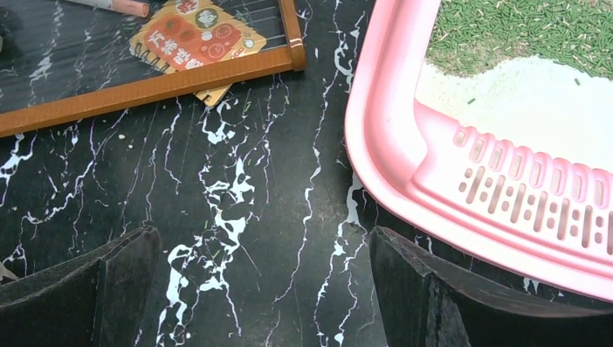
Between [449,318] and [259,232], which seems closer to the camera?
[449,318]

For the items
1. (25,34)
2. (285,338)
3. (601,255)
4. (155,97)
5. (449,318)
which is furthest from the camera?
(25,34)

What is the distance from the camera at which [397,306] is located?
0.385ft

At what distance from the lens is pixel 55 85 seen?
0.351 meters

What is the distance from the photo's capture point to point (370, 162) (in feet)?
0.790

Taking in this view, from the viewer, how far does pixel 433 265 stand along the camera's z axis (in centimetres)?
10.3

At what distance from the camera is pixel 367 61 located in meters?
0.255

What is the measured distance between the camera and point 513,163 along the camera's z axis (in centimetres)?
23.7

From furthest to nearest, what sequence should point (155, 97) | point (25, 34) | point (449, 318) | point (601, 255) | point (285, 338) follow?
1. point (25, 34)
2. point (155, 97)
3. point (285, 338)
4. point (601, 255)
5. point (449, 318)

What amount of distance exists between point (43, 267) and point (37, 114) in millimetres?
137

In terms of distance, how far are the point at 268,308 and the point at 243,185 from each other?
0.104 m

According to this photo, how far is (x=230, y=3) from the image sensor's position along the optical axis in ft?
1.194

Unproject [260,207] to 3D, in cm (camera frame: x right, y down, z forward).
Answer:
(-3.9, 2.9, 32.1)

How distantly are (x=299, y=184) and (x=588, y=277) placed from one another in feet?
0.663

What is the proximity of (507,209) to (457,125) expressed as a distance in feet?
0.195

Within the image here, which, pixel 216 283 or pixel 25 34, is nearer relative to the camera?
pixel 216 283

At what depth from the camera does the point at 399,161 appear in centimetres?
22.6

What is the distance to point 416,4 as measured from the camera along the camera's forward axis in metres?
0.230

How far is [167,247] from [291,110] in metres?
0.161

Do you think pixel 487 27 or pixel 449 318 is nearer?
pixel 449 318

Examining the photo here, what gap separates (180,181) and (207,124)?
0.185ft

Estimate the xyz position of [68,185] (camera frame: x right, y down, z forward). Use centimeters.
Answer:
(-21.7, 1.1, 32.9)

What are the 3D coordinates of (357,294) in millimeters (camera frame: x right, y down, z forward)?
(41, 98, 304)
